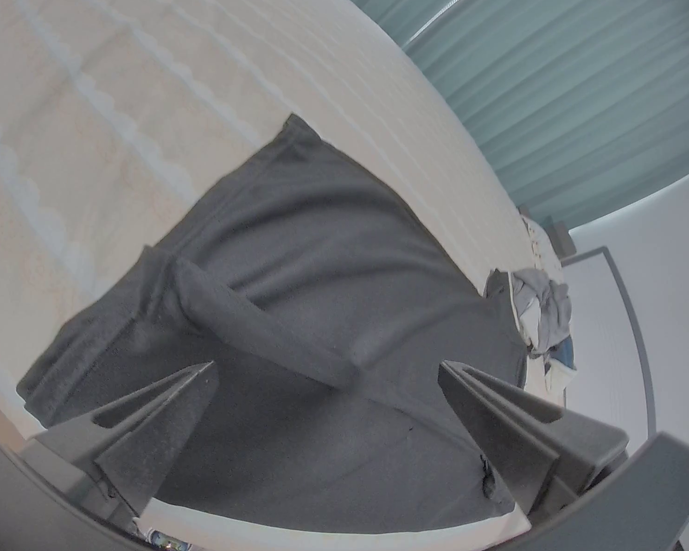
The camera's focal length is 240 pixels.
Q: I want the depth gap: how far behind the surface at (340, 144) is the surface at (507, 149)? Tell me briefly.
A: Looks like 1.010 m.
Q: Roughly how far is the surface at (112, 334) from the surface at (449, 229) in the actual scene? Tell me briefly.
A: Straight line: 0.408 m.
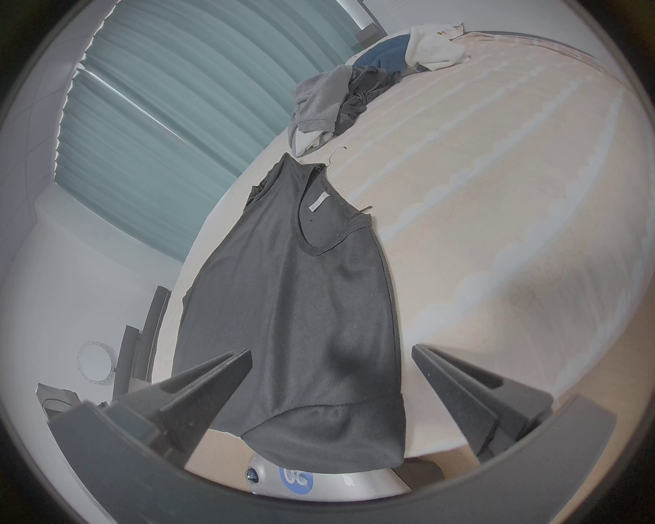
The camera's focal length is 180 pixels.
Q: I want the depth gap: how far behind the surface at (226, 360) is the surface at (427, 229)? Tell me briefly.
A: Looks like 0.043 m.
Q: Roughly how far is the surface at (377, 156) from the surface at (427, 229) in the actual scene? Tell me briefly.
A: Straight line: 0.140 m.
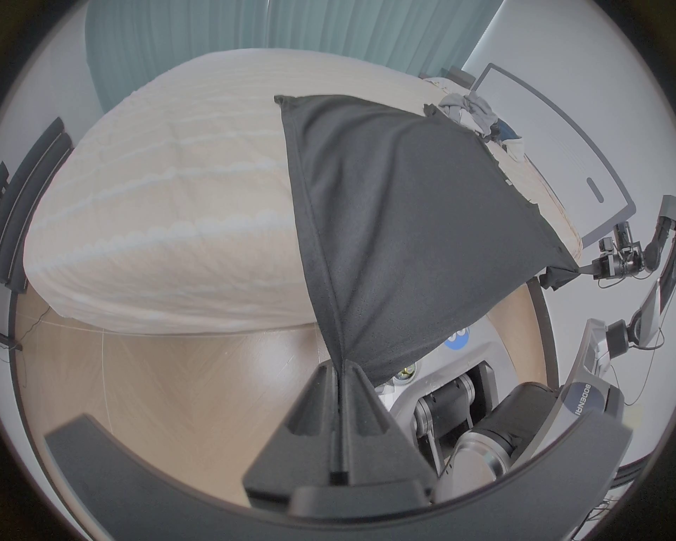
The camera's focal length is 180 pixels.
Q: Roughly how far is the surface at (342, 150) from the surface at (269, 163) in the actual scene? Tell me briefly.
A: Straight line: 0.096 m.
